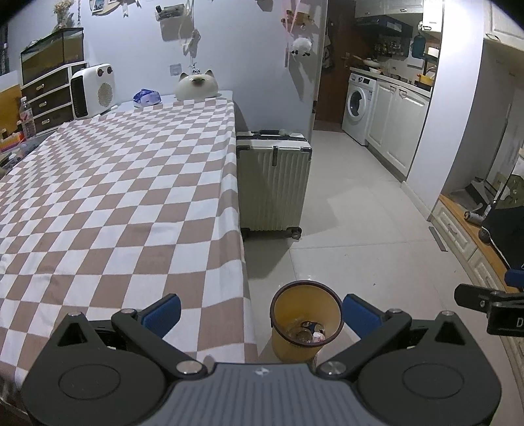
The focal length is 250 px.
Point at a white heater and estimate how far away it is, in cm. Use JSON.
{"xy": [93, 90], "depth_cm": 66.7}
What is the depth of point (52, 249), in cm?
23.7
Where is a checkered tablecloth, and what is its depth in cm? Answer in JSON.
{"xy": [114, 196], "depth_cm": 32.5}
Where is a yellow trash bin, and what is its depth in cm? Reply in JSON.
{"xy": [296, 313], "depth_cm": 93.4}
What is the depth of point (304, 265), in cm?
124.4
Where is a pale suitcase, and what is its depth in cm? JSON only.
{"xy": [273, 180], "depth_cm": 112.0}
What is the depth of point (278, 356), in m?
0.885
